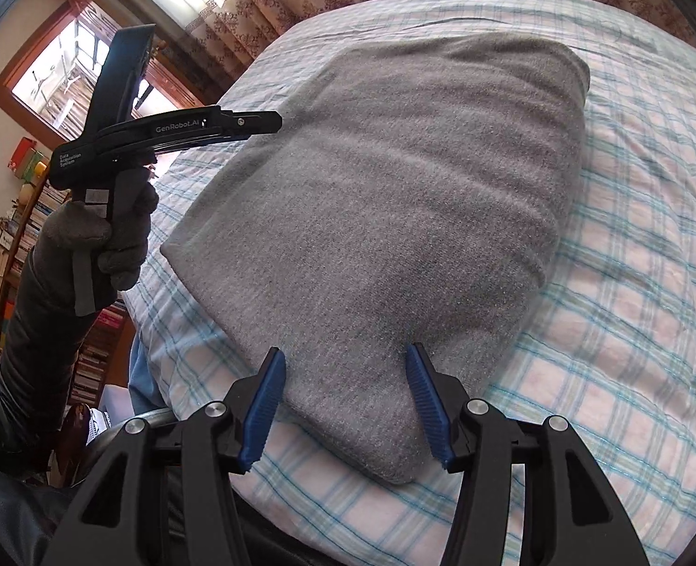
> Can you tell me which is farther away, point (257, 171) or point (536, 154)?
Point (257, 171).
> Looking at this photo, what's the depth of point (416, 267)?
12.3 cm.
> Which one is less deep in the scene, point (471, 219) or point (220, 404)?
Point (220, 404).
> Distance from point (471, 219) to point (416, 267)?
3.5 cm.
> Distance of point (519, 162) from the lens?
12.4 cm.
